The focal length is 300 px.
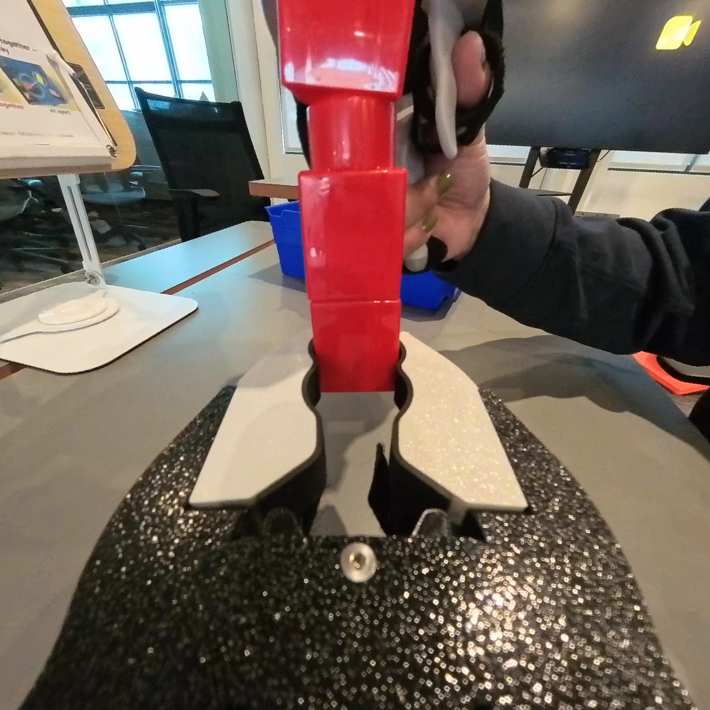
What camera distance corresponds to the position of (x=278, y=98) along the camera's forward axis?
3.58 meters

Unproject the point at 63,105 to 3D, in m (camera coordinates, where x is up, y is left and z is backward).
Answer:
(0.257, 0.300, -0.306)

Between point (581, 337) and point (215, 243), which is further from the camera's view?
point (215, 243)

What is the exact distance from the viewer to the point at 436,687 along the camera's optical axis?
38mm

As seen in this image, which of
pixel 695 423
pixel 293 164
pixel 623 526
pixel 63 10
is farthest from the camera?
pixel 293 164

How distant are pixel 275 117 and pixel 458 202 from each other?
15.167 ft

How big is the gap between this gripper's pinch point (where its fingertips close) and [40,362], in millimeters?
323

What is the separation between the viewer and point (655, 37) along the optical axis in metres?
1.81

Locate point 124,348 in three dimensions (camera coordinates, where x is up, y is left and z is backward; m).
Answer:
(0.006, 0.233, -0.300)

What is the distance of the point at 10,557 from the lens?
0.15 meters

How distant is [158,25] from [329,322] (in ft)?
18.48

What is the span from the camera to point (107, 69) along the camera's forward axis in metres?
3.87

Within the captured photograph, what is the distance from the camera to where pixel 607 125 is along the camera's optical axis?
6.711ft

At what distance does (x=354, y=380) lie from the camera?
115mm

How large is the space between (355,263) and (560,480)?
0.08 m

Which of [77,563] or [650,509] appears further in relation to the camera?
[650,509]

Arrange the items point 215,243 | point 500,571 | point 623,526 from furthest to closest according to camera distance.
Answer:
point 215,243
point 623,526
point 500,571

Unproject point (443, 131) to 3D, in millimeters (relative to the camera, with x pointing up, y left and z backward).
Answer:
(87, -34, -116)

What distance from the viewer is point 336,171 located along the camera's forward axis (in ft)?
0.27

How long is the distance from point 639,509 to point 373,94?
26.3cm

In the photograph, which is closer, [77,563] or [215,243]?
[77,563]

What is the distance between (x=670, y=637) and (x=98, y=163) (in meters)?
0.58

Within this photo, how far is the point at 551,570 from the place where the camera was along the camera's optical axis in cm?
5.2

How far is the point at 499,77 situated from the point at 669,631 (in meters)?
0.26

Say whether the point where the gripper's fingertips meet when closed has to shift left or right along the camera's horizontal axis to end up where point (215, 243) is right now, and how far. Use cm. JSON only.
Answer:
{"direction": "left", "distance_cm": 29.8}

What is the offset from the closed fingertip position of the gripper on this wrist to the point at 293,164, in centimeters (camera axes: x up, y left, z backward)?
(249.3, 81.4, -376.6)

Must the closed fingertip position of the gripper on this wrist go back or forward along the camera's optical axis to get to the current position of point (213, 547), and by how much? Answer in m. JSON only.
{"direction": "back", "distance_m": 0.089}
